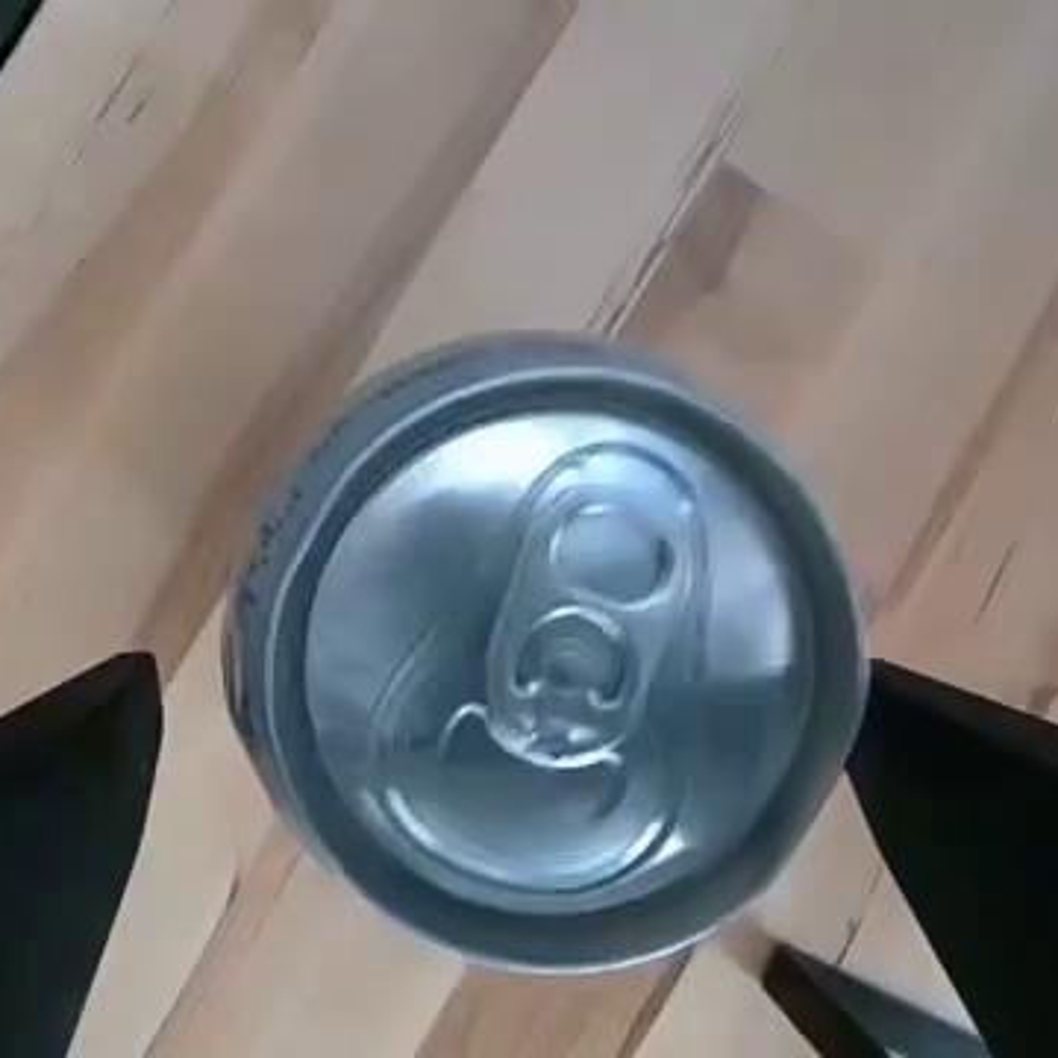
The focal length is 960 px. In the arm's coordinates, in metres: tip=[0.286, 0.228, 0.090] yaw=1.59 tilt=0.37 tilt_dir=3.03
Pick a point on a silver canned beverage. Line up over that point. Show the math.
Silver canned beverage: pixel (548, 650)
Going straight down, the gripper lands at: (523, 689)
Offset right in the picture ≈ -0.001 m
Offset up in the picture ≈ 0.007 m
Picture right, in the arm's axes = (cos(yaw), sin(yaw)) = (cos(1.59), sin(1.59)) = (-0.019, 1.000)
Picture up, in the arm's axes = (-sin(yaw), cos(yaw)) = (-1.000, -0.019)
Move = offset right · picture right + offset up · picture up = -0.001 · (-0.019, 1.000) + 0.007 · (-1.000, -0.019) = (-0.007, -0.001) m
Target = tip + move = (0.286, 0.228) + (-0.007, -0.001) = (0.279, 0.227) m
Distance to move = √((-0.007)² + (-0.001)²) = 0.007 m
Already lined up (within 0.02 m)? 0.007 < 0.02, so yes
